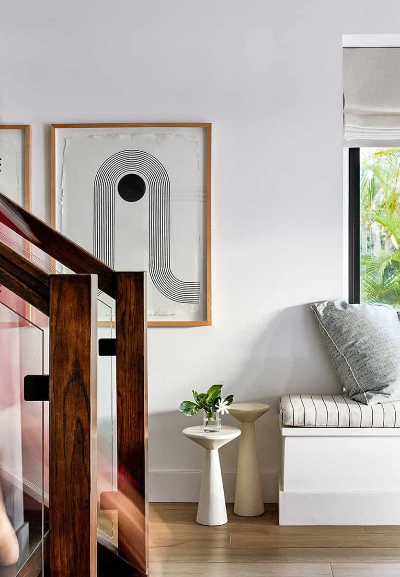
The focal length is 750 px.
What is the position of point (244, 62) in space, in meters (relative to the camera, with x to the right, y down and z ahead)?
(0.22, -1.11, 3.71)

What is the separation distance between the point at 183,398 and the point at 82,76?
66.2 inches

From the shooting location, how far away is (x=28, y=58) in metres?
3.77

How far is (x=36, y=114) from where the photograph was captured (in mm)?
3780

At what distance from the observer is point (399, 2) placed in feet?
12.1

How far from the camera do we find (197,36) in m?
3.72

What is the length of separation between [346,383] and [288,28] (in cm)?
176

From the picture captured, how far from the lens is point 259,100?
146 inches

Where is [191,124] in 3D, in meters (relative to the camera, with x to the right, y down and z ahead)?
(-0.04, -0.81, 3.70)

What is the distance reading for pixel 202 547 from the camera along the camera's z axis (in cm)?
301

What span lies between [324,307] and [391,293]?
59 centimetres

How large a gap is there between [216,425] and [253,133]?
56.5 inches

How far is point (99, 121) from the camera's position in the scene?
12.3 feet

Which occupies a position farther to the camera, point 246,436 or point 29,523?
point 246,436

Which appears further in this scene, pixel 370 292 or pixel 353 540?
pixel 370 292

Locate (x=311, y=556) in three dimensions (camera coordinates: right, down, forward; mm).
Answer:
(434, 1045, 2903)

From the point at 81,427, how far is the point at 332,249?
2.53 m

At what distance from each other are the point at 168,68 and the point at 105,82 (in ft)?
1.07

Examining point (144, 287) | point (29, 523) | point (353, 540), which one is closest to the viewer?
point (29, 523)

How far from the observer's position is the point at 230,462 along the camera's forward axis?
373 cm

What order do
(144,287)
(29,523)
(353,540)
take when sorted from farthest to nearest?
(353,540) → (144,287) → (29,523)

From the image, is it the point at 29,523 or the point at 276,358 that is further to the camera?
the point at 276,358

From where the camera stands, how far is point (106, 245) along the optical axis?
12.3 feet
